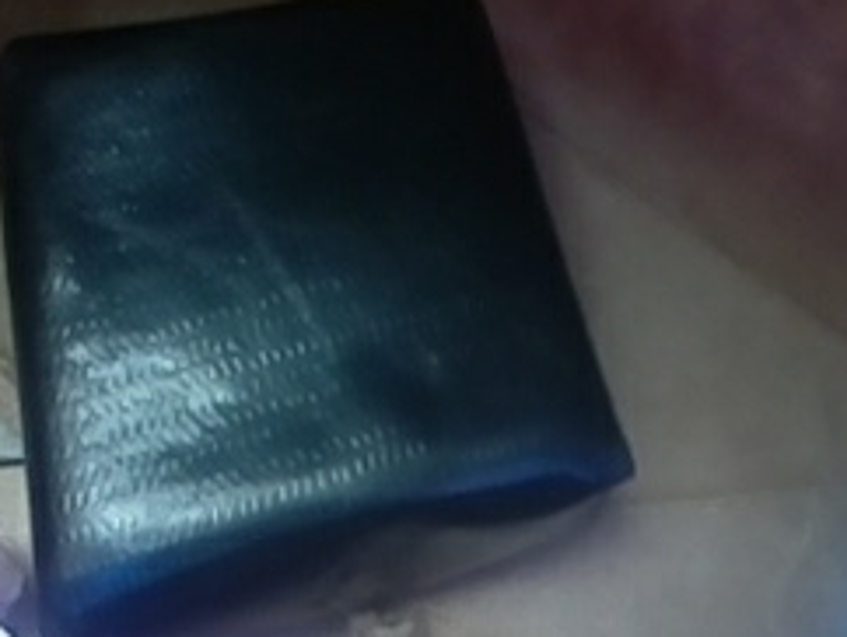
Q1. How wide is the black box, so I know how far to open the claw?
[1] 0.043 m
[2] 0.070 m
A1. [1]

Q2. Depth reading at the black box?
[1] 0.088 m
[2] 0.140 m
A2. [1]

